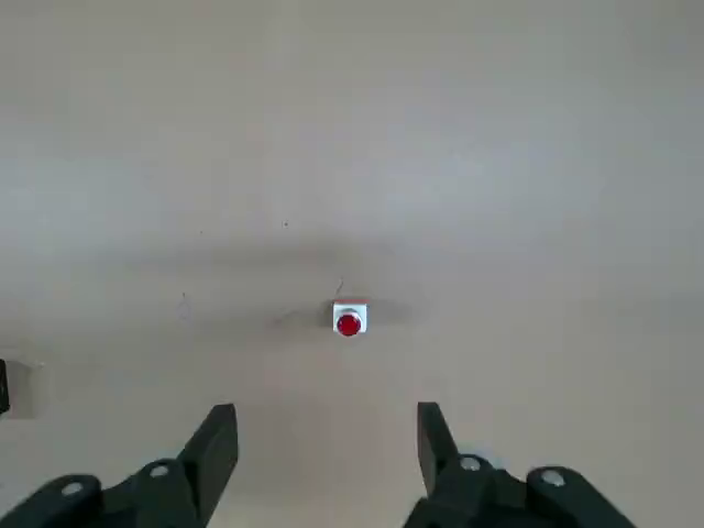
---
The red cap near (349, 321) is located twenty-nine centimetres from the end effector's fingertips.
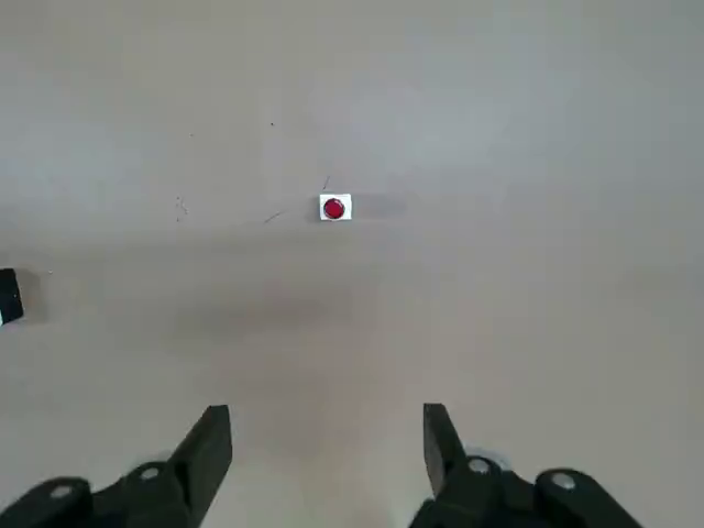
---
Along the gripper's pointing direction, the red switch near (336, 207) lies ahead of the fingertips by thirty-three centimetres.
